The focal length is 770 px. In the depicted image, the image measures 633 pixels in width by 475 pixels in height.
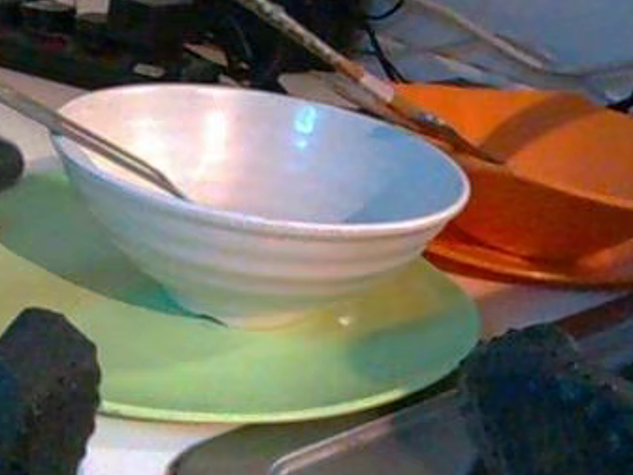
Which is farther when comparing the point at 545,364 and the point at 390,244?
the point at 390,244

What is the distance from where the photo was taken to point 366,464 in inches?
9.31

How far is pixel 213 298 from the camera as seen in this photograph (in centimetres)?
25.7

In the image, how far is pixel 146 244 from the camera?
0.792ft

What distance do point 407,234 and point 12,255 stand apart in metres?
0.161

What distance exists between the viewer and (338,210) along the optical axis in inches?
13.13

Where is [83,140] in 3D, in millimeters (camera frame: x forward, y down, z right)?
(288, -37, -90)

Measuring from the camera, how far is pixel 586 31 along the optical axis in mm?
587

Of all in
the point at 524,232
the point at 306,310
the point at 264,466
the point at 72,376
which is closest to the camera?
the point at 72,376

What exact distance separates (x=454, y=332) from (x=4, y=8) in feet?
1.632

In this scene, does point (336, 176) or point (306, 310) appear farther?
point (336, 176)

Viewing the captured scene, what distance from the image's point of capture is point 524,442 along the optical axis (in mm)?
88

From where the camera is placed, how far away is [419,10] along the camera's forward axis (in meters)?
0.714

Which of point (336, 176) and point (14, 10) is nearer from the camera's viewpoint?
point (336, 176)

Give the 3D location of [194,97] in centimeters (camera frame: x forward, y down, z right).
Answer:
(33.9, -6.2, -5.5)

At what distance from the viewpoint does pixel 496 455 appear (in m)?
0.094

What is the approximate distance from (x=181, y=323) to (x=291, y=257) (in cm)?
6.5

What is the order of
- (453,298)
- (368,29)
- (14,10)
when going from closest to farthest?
(453,298), (14,10), (368,29)

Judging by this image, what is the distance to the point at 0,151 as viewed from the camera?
0.253 metres

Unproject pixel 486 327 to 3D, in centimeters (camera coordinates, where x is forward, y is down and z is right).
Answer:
(33.7, 4.0, 7.4)

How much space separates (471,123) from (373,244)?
0.874 ft

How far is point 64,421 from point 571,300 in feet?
1.090

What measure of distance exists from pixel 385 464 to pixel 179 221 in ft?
0.329
